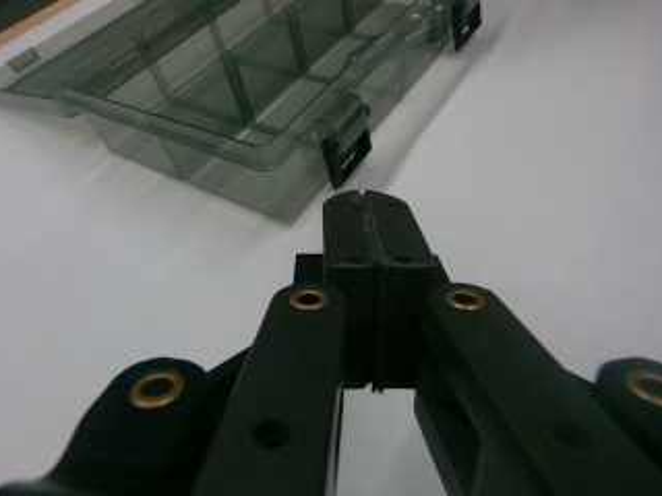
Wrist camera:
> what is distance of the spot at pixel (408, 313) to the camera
about 85 mm
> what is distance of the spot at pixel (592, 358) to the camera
about 131 mm
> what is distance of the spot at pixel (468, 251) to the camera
about 163 mm
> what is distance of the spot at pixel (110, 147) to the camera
about 233 mm
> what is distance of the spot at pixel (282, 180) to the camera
about 167 mm
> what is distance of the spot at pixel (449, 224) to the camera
about 172 mm
